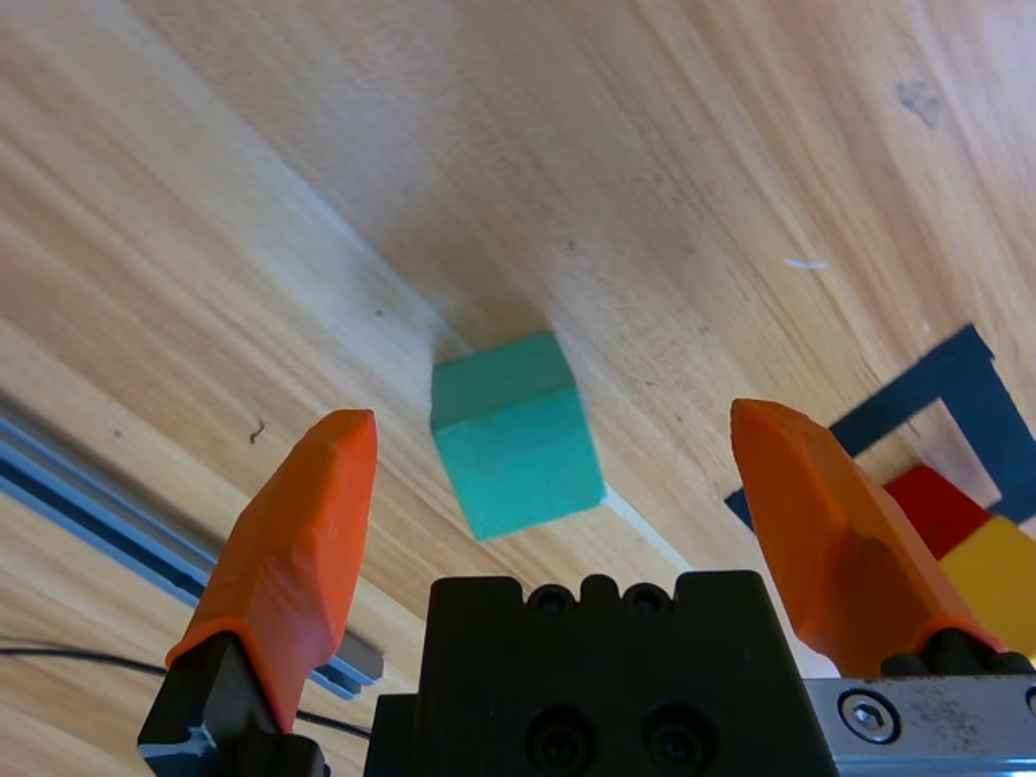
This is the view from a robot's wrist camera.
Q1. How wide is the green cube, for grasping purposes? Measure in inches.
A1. Around 1.6 inches

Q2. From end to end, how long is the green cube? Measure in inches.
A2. Around 2.2 inches

